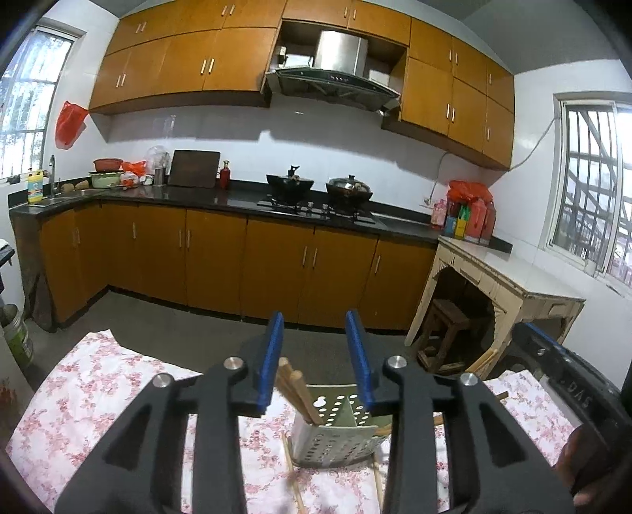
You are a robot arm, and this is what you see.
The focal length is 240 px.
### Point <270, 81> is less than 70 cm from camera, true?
no

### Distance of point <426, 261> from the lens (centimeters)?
I'd say 145 cm.

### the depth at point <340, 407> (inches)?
Roughly 11 in from the viewpoint.

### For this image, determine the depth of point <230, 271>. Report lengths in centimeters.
Somewhere near 140 cm.

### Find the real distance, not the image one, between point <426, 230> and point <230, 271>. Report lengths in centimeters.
They're about 138 cm apart.

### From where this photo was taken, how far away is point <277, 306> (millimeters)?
It's roughly 1511 mm from the lens.

